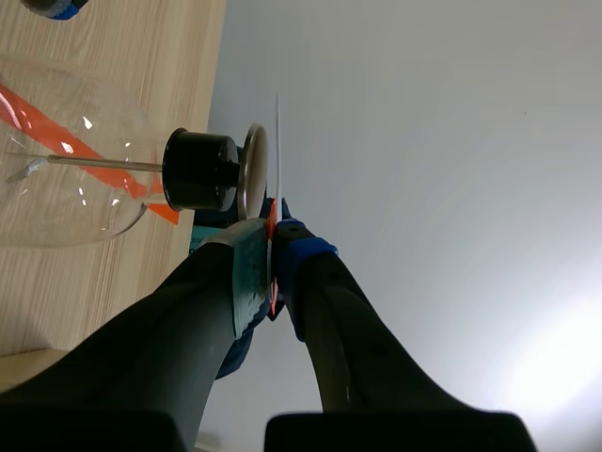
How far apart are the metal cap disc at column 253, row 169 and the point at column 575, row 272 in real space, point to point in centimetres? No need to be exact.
139 centimeters
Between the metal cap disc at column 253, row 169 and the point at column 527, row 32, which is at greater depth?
the point at column 527, row 32
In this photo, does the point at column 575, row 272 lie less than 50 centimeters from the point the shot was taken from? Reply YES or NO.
NO
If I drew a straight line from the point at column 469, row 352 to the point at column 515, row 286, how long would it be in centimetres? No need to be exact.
33 centimeters
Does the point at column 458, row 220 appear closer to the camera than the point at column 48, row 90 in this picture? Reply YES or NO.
NO
